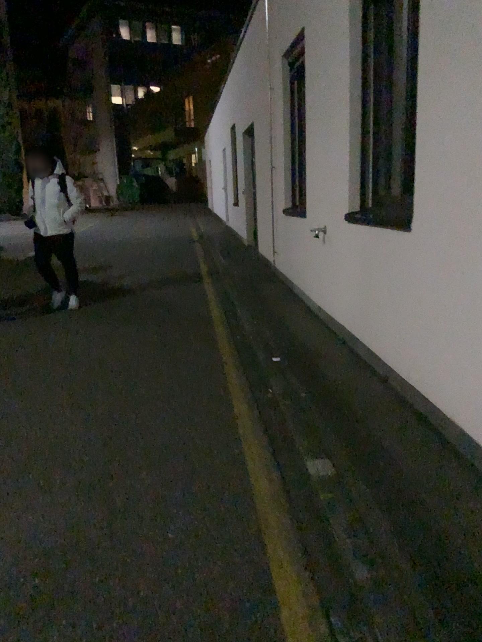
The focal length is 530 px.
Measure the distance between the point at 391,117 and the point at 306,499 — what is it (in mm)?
2567

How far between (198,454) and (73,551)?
0.86 m

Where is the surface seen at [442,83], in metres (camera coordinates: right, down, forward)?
(0.93, -1.07, 2.46)

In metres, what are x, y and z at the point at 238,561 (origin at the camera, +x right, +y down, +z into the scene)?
(-0.01, 0.91, 1.96)

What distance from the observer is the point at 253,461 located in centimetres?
265

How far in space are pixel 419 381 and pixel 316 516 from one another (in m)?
1.09

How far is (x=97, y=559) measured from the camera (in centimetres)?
199

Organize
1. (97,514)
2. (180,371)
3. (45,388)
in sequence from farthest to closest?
(180,371) > (45,388) > (97,514)

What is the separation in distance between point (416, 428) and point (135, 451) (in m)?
1.48

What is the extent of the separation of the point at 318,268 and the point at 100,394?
231cm

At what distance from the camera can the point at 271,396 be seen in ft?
11.2

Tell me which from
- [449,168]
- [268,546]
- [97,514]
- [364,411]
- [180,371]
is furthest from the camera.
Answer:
[180,371]

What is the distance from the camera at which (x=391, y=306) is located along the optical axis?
3.30 metres

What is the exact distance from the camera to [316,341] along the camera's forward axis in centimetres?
435

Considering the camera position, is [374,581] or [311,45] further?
[311,45]

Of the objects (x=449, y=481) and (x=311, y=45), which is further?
(x=311, y=45)

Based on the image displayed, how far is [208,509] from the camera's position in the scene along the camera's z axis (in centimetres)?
229

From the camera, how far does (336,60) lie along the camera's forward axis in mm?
4086

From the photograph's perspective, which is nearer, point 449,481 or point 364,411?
point 449,481

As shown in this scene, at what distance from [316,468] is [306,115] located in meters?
3.34

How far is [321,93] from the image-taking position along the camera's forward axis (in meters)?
4.37

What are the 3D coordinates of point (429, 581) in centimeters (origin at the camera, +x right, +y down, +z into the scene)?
(63, 90, 178)

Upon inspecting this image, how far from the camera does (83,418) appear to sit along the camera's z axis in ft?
10.4
